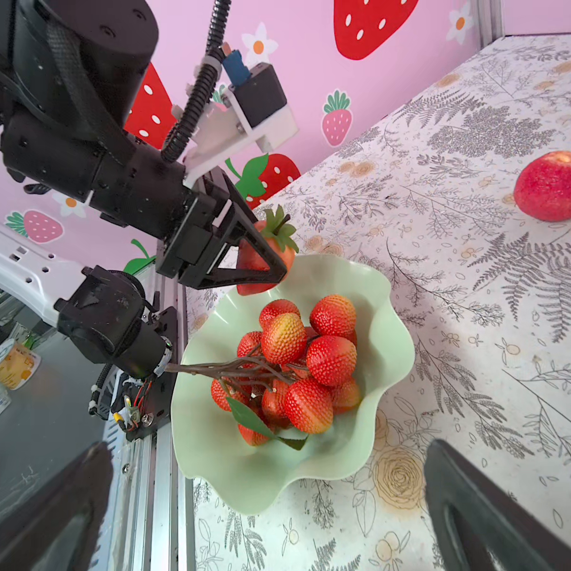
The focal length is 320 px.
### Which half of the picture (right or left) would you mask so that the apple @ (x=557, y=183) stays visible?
left

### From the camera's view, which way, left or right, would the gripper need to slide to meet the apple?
right

